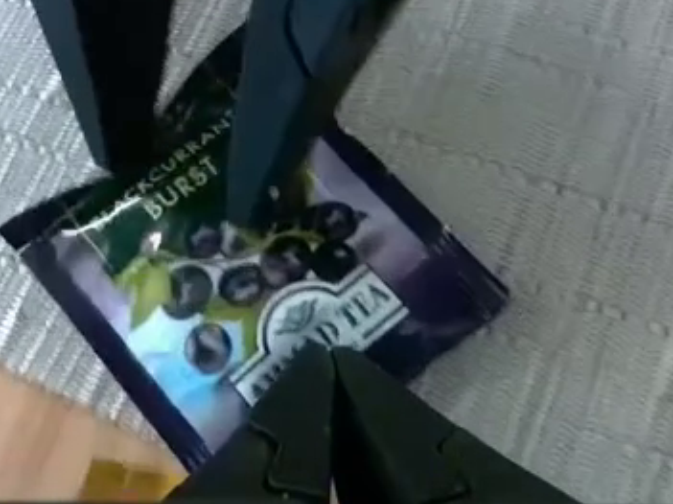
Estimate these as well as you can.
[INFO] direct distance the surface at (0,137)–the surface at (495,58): 0.10 m
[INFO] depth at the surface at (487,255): 0.12 m
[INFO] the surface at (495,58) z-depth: 0.13 m
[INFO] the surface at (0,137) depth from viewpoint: 0.12 m
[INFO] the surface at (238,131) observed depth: 0.10 m
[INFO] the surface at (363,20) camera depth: 0.09 m
